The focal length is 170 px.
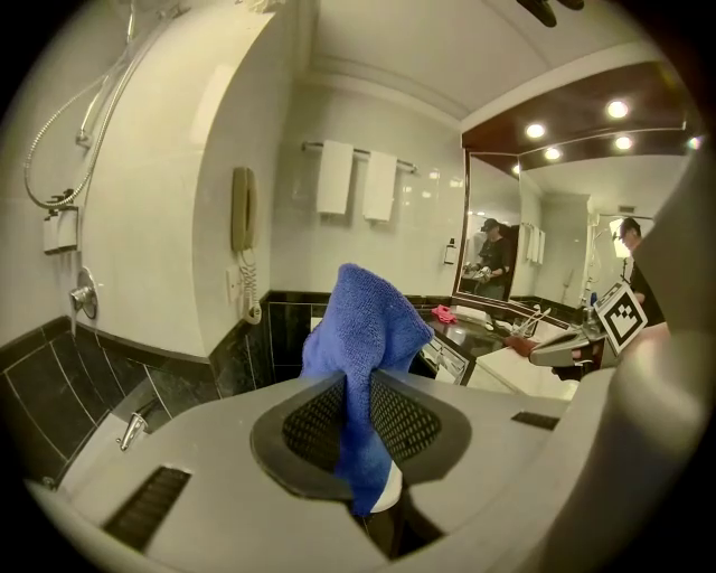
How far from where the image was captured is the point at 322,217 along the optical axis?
79.9cm

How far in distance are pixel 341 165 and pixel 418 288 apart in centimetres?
80.7

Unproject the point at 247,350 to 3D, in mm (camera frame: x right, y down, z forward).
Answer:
(-369, 234, 511)

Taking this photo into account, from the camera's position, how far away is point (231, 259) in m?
0.382

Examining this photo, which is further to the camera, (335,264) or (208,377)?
(335,264)

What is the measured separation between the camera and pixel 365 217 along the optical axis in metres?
0.766

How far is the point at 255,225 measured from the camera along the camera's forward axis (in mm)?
396

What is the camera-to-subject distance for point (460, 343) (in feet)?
2.117

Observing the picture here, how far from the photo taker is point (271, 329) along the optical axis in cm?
86.0

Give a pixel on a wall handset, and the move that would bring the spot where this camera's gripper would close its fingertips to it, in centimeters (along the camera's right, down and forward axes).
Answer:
(242, 212), offset (-28.6, -23.3, 24.8)

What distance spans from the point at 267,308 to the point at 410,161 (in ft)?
3.721

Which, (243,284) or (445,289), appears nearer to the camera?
(243,284)

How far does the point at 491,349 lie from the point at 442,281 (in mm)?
553

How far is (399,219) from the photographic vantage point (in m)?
0.890

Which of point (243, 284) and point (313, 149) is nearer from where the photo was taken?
point (243, 284)

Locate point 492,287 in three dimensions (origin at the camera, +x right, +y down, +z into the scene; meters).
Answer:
(0.935, 0.021, 0.949)

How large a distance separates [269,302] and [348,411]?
851mm

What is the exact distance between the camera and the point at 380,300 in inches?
4.13
